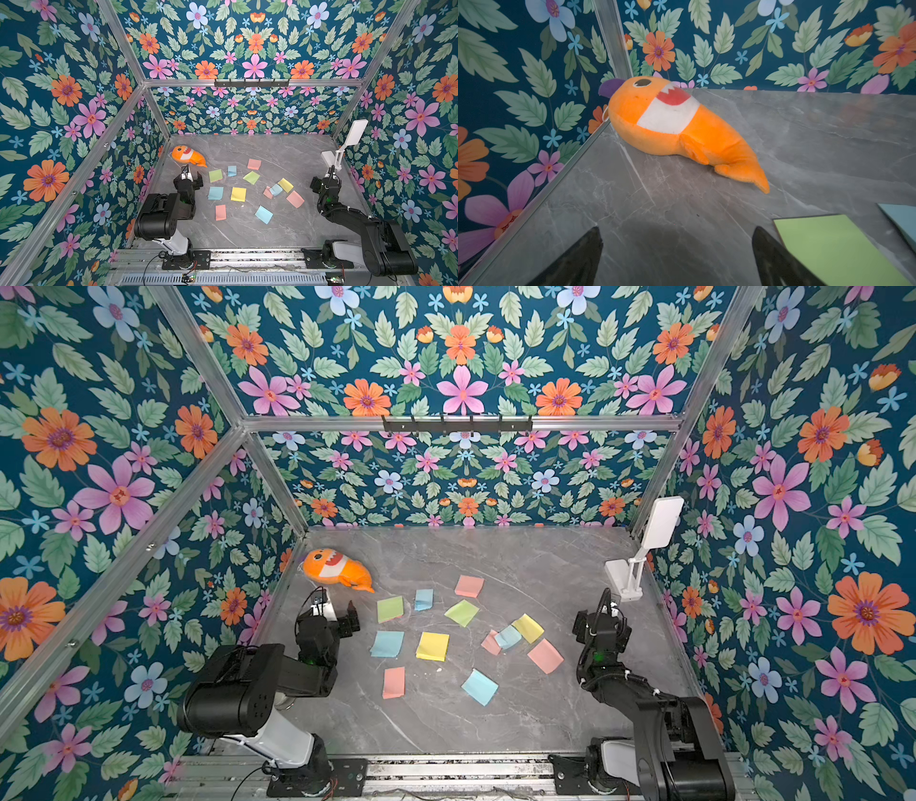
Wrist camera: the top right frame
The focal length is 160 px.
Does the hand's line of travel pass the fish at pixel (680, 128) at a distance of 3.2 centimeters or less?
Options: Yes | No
Yes
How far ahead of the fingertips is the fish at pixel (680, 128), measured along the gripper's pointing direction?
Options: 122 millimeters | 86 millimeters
122 millimeters
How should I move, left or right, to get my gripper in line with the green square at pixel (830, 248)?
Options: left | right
right
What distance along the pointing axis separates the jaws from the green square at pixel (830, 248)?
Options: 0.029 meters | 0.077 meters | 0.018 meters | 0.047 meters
0.029 meters
